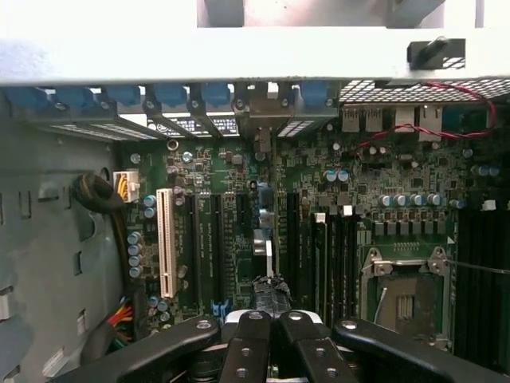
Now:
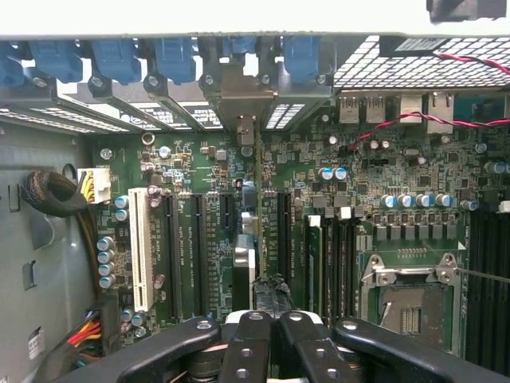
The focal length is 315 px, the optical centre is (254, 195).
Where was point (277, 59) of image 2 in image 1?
[294, 86]
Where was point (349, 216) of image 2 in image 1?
[350, 213]
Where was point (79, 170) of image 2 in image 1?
[114, 173]
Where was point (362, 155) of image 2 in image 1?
[362, 160]
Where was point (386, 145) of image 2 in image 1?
[383, 151]
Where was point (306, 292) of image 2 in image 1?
[312, 281]
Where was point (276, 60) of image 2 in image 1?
[293, 87]
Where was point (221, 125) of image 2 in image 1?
[237, 133]
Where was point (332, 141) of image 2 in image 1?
[336, 147]
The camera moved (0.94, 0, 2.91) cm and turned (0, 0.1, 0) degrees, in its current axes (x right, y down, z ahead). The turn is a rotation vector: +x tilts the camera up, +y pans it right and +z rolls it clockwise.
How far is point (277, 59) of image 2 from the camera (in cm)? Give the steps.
Match in image 1: (294, 86)
Lens distortion: small
Corrected for the turn = (294, 86) rotated by (0, -0.1, 0) degrees = (293, 86)
Disparity in y = 86 - 59 = 27 px
Pixels from centre = 86 - 195 = -109 px
Depth = (focal length * move down - pixels from centre * move ahead) / disparity = (315 * 0 - (-109) * 2.91) / 27 = (0 - (-317.19)) / 27 = 317.19 / 27 = 11.7 cm
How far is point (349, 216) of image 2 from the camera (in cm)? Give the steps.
Match in image 1: (350, 213)
Lens distortion: small
Corrected for the turn = (350, 213) rotated by (0, -0.1, 0) degrees = (349, 213)
Disparity in y = 213 - 216 = -3 px, too small to triangulate
Depth ~ 21.1 cm
